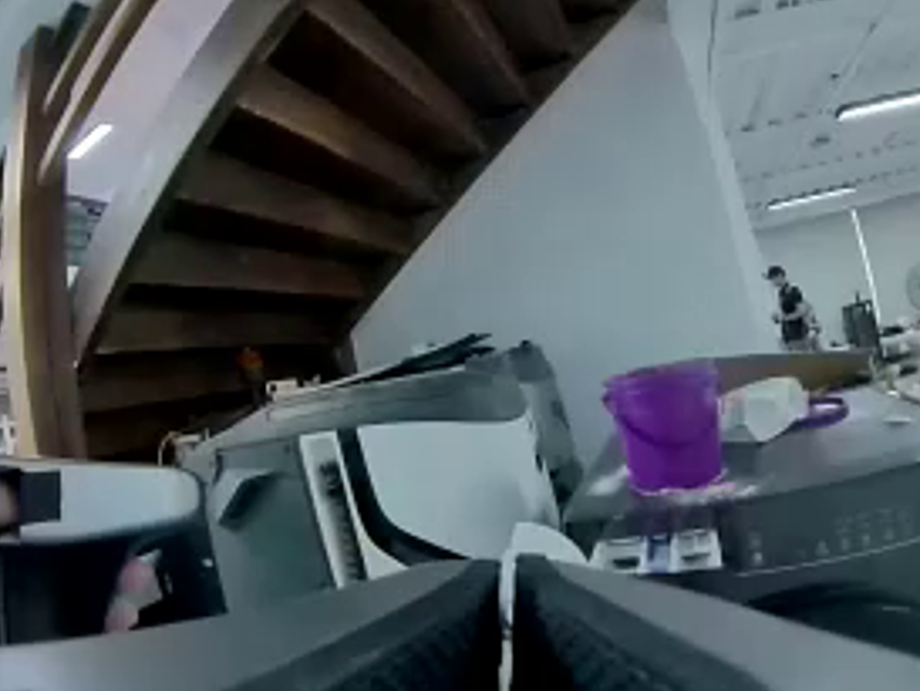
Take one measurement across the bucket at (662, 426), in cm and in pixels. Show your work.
True size ~ 14.0 cm
Edge pixels: (619, 435), (719, 421)
Size in pixels = sqrt((719 - 619)**2 + (435 - 421)**2) = 101 px
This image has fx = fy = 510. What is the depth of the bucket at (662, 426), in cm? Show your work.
Depth = focal length * true size / size in pixels = 510 * 14.0 / 101 = 70.7 cm
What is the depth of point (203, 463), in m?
0.880
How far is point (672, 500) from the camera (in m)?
0.628
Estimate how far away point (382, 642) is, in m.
0.070
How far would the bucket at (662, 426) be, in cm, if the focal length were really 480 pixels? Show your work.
Depth = focal length * true size / size in pixels = 480 * 14.0 / 101 = 66.5 cm
